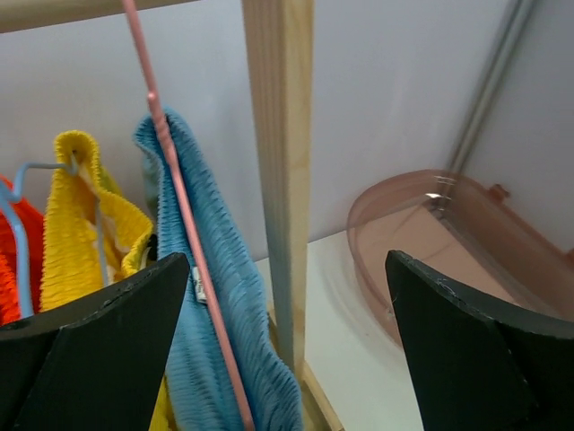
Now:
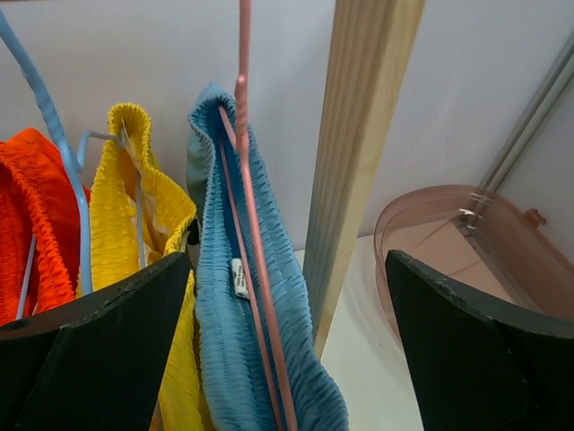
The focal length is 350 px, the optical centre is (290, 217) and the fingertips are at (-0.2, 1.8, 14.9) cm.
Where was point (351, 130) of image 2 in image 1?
[275, 131]
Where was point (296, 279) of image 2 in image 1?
[253, 279]
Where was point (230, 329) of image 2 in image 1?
[196, 335]
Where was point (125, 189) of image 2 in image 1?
[83, 215]
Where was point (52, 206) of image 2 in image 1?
[8, 240]
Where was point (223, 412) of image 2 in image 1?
[187, 414]
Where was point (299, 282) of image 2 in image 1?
[257, 281]
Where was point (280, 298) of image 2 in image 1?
[239, 299]
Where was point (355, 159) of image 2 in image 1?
[286, 157]
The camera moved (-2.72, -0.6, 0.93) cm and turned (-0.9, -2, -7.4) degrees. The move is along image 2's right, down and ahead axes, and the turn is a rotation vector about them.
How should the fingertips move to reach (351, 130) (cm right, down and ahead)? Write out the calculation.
In image 1: (275, 131)
Lens distortion: small
Corrected for the turn = (275, 131) rotated by (0.9, 2, 7.4) degrees = (299, 125)
Parallax in x = 299 − 351 = -52 px
Pixels from centre = 299 − 290 = 9 px
Depth = (focal length × move right − pixels from centre × move ahead) / parallax = (350 × (-2.72) − 9 × 0.93) / (-52) = (-952 − 8.37) / (-52) = -960.37 / (-52) = 18.5 cm
Right of the camera = (x − centre x) × depth / focal length = (351 − 290) × 18.5 / 350 = 3.2 cm
Down from the camera = (y − centre y) × depth / focal length = (130 − 217) × 18.5 / 350 = -4.6 cm
From the fingertips = (right, down, depth) − fingertips = (3.2, -4.6, 18.5) − (-0.2, 1.8, 14.9) = (3.4, -6.4, 3.6) cm
Between the fingers? no
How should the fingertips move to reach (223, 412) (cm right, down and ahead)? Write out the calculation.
In image 1: (187, 414)
Lens distortion: small
Corrected for the turn = (187, 414) rotated by (0.9, 2, 7.4) degrees = (177, 391)
Parallax in x = 177 − 223 = -46 px
Pixels from centre = 177 − 290 = -113 px
Depth = (focal length × move right − pixels from centre × move ahead) / parallax = (350 × (-2.72) − (-113) × 0.93) / (-46) = (-952 − (-105.09)) / (-46) = -846.91 / (-46) = 18.4 cm
Right of the camera ≈ -3.6 cm
Down from the camera ≈ 10.4 cm
From the fingertips = (right, down, depth) − fingertips = (-3.6, 10.4, 18.4) − (-0.2, 1.8, 14.9) = (-3.4, 8.6, 3.5) cm
Between the fingers? no
